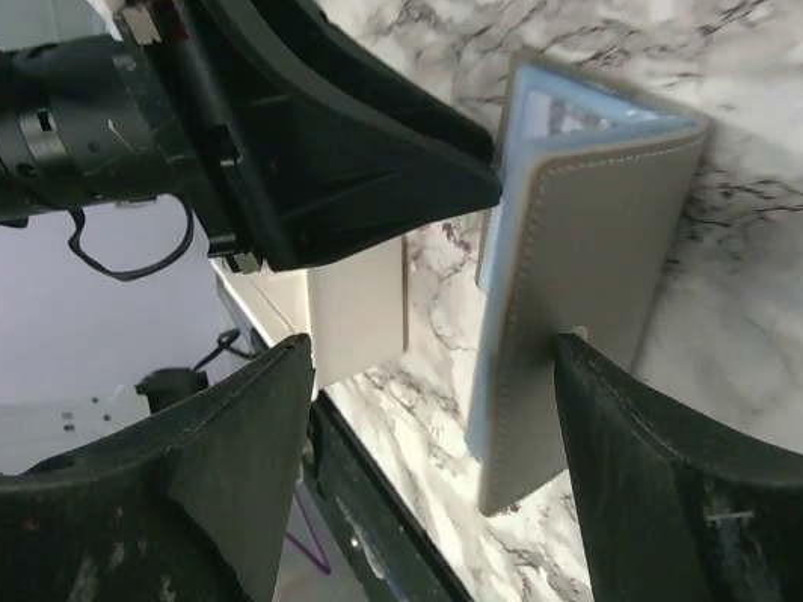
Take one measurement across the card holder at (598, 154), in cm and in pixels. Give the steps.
Actual span ~ 13.6 cm
Edge pixels: (508, 505), (615, 79)
Span in the image = sqrt((615 - 508)**2 + (505 - 79)**2) = 439 px
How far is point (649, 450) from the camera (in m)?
0.08
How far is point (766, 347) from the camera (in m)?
0.16
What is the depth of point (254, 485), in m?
0.10
